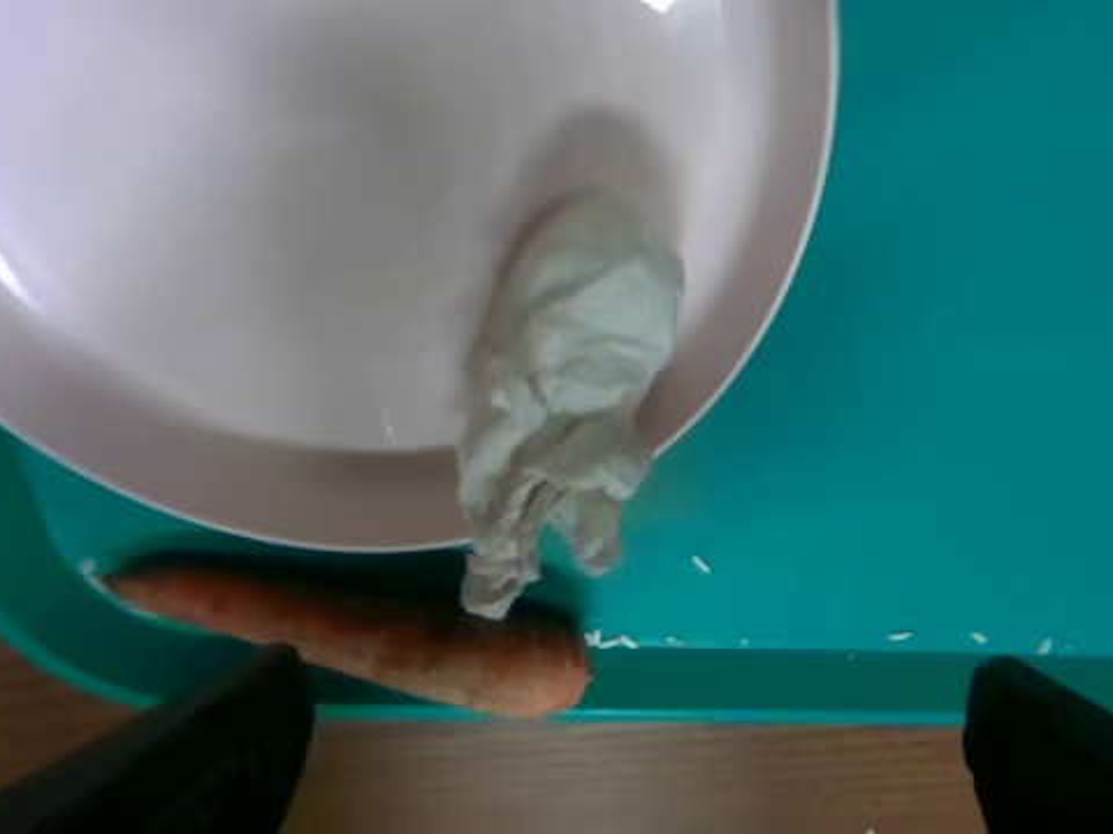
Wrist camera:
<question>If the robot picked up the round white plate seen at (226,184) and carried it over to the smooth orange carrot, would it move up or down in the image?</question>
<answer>Down.</answer>
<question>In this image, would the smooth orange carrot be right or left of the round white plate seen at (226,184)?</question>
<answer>Right.</answer>
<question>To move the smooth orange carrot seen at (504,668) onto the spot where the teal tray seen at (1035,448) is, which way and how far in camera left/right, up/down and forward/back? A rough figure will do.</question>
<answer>Right by 0.14 m, then up by 0.06 m, then forward by 0.01 m.</answer>
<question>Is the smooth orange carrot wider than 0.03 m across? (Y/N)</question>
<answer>N.</answer>
